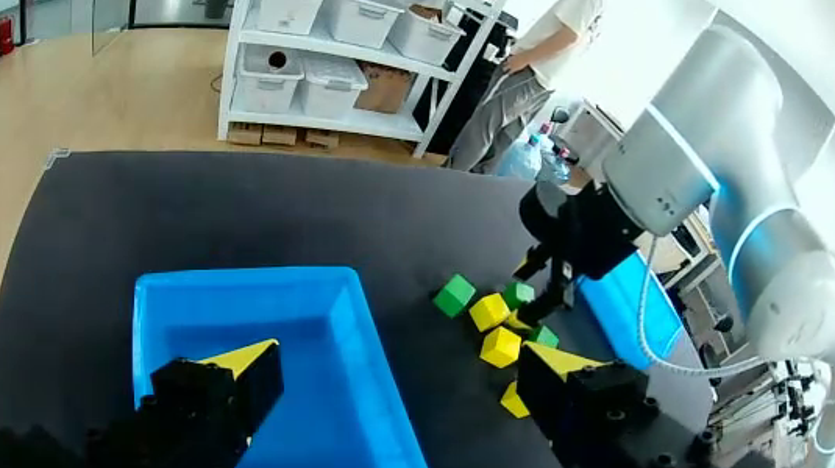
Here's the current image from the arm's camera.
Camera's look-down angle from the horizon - 41°
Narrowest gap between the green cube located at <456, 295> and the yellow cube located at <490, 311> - 1.0 cm
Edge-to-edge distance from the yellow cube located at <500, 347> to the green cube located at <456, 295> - 4.0 cm
